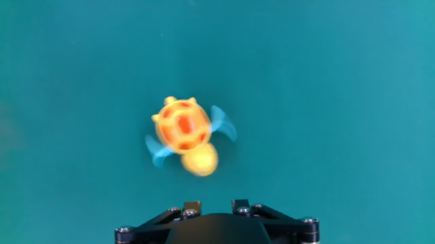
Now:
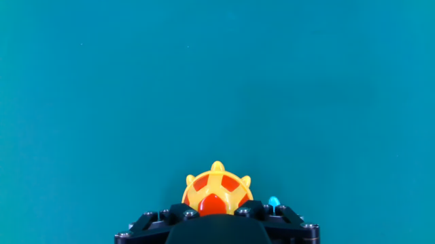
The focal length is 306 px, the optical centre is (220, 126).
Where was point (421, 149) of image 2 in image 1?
[331, 106]
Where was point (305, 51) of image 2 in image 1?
[256, 28]
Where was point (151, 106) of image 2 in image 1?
[138, 78]
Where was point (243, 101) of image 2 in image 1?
[209, 72]
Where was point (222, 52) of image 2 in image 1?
[190, 29]
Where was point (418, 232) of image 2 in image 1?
[322, 160]
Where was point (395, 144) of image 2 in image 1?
[315, 102]
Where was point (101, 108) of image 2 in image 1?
[98, 80]
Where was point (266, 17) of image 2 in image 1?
out of view
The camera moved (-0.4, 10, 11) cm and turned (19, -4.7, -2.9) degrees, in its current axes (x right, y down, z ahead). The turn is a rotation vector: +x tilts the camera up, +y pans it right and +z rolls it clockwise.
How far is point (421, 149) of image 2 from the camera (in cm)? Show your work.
Match in image 1: (331, 106)
Lens distortion: small
Without the rotation = (331, 106) rotated by (-19, 4.7, 2.9) degrees = (364, 218)
Parallax in y = 218 - 149 = 69 px
Pixels from centre = 218 - 126 = 92 px
Depth = (focal length × move down - pixels from centre × move ahead) / parallax = (306 × 10 - 92 × 11) / 69 = (3060 - 1012) / 69 = 2048 / 69 = 29.7 cm
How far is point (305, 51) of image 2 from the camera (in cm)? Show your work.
Match in image 1: (256, 28)
Lens distortion: small
Without the rotation = (256, 28) rotated by (-19, 4.7, 2.9) degrees = (282, 135)
Parallax in y = 135 - 51 = 84 px
Pixels from centre = 135 - 126 = 9 px
Depth = (focal length × move down - pixels from centre × move ahead) / parallax = (306 × 10 - 9 × 11) / 84 = (3060 - 99) / 84 = 2961 / 84 = 35.2 cm
